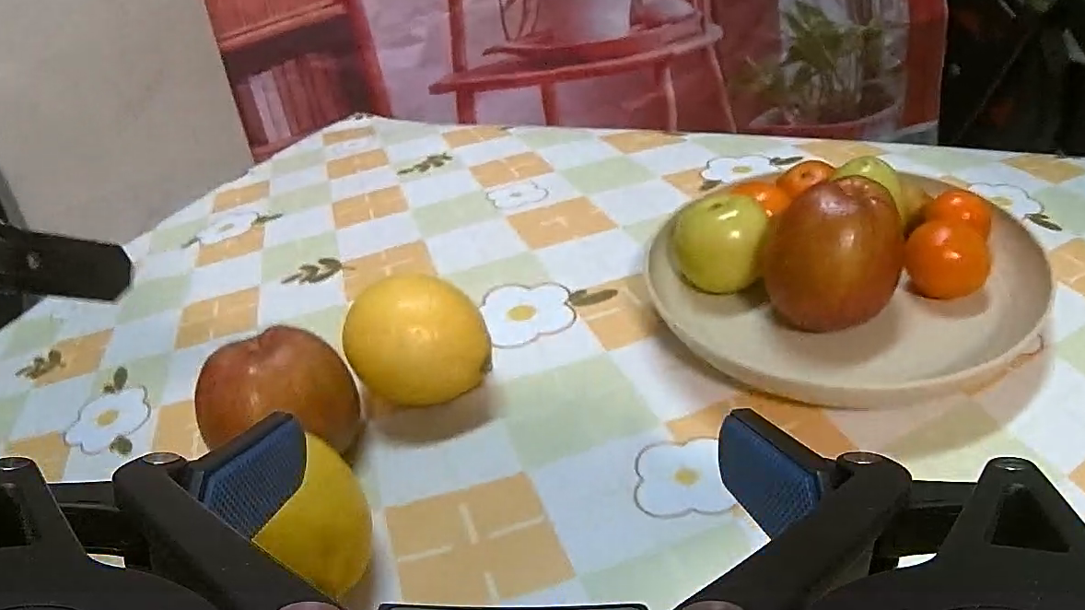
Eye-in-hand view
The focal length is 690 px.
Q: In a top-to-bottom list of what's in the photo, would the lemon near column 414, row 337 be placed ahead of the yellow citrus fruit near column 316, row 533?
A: yes
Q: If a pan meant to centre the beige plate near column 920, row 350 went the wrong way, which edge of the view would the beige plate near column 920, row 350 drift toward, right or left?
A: right
